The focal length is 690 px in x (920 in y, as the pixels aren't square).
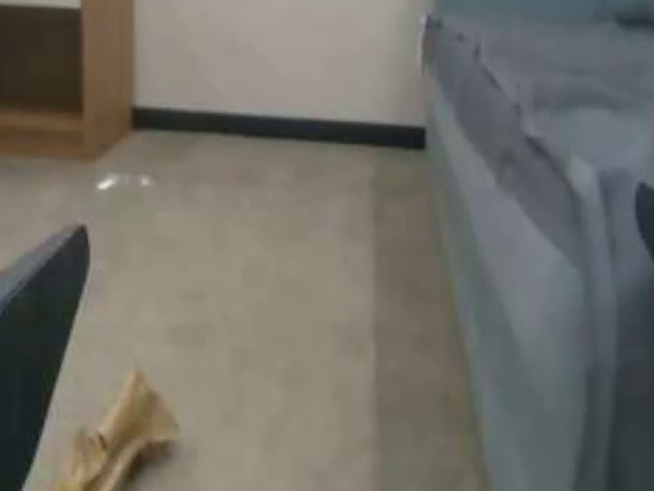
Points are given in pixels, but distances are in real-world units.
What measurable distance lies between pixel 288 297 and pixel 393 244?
291 millimetres

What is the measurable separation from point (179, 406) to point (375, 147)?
46.06 inches

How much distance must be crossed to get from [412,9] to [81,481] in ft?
4.677

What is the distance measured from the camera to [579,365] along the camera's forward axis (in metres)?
0.365

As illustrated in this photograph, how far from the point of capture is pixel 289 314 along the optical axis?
102.9 centimetres

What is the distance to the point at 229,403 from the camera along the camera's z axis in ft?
2.707

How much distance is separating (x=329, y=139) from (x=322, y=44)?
0.650 feet

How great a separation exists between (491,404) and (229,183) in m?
1.059

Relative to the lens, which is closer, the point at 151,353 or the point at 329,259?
the point at 151,353

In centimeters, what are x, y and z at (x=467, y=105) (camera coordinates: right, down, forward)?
(15.8, -11.9, 77.3)

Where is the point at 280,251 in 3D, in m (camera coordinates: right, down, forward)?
(-0.084, 0.006, 1.235)

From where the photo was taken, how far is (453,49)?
0.961 metres

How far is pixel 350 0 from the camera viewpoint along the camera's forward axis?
181.1cm

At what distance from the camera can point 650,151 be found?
1.312 feet

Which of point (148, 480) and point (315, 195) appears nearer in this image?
point (148, 480)

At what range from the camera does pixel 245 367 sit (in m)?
0.900

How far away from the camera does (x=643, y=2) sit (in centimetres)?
132.9

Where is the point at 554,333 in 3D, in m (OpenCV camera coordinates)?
(0.129, 0.037, 0.401)

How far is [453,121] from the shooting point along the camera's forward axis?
2.872 feet

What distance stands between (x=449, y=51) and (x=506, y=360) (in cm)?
55.2

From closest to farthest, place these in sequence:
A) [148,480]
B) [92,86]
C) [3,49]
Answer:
[148,480] → [92,86] → [3,49]

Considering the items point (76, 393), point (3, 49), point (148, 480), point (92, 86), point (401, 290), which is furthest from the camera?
point (3, 49)
